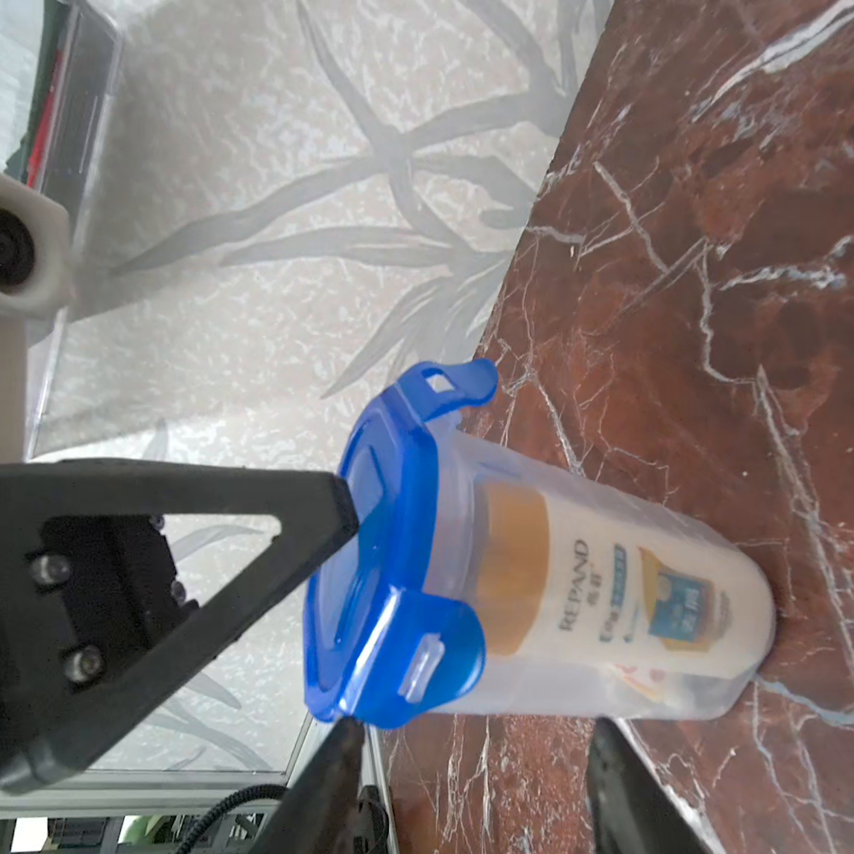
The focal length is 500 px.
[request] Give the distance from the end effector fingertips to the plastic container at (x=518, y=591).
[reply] 3.7 centimeters.
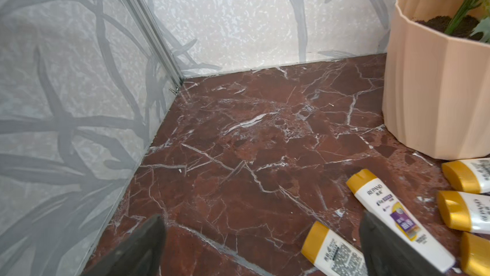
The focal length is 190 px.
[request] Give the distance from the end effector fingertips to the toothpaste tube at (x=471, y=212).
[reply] 28.0 centimeters.
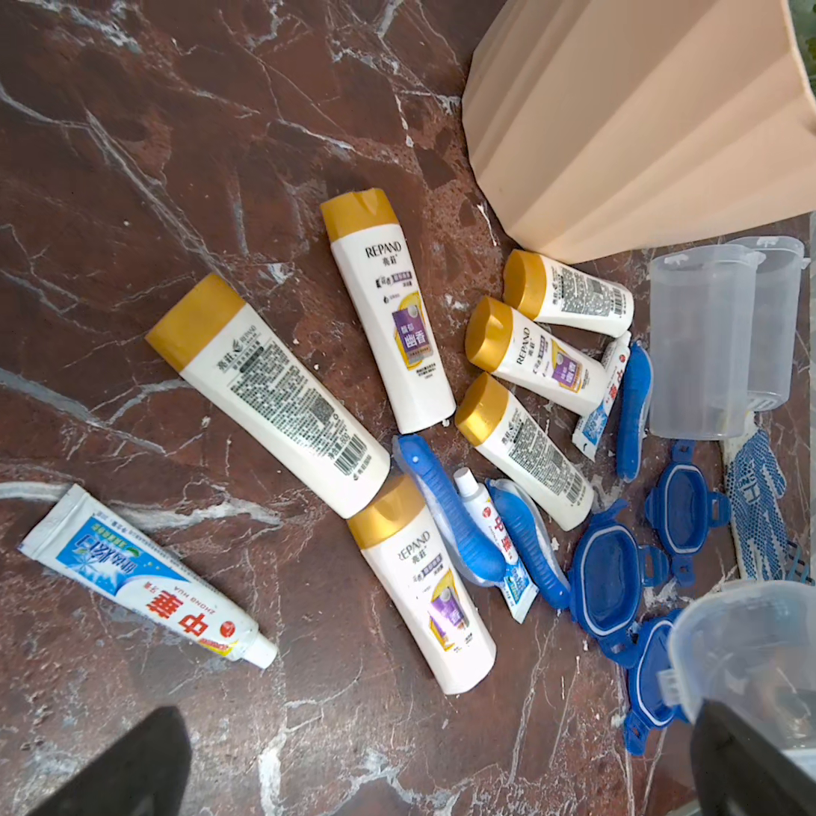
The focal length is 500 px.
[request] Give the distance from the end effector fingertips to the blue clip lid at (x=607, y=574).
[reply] 34.4 centimeters.
